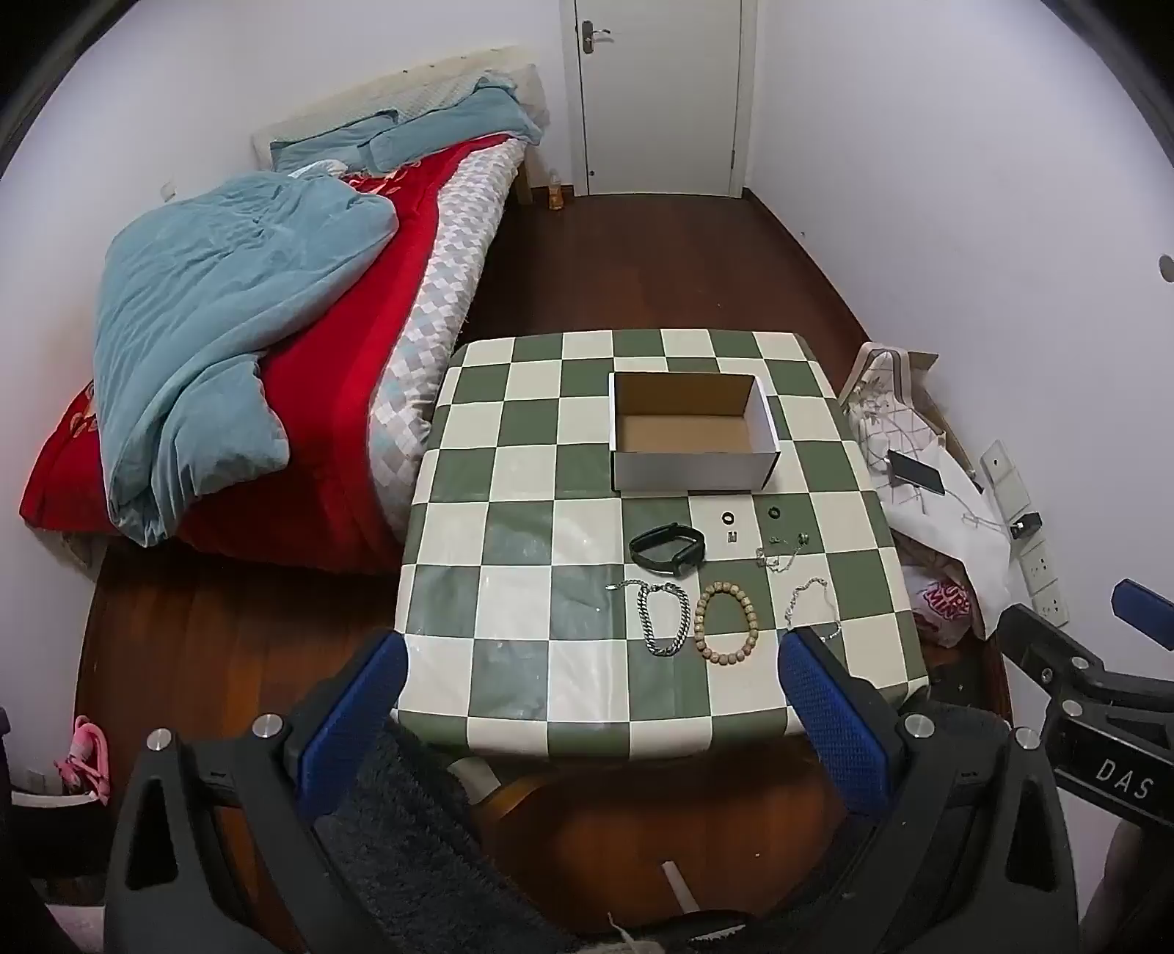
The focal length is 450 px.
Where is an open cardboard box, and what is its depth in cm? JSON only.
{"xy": [694, 434], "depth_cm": 53.9}
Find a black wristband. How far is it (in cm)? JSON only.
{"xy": [666, 549], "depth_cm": 45.9}
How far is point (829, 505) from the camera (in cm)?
47.7
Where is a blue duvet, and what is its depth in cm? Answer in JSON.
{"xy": [221, 323], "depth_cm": 49.7}
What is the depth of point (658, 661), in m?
0.398
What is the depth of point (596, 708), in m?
0.376
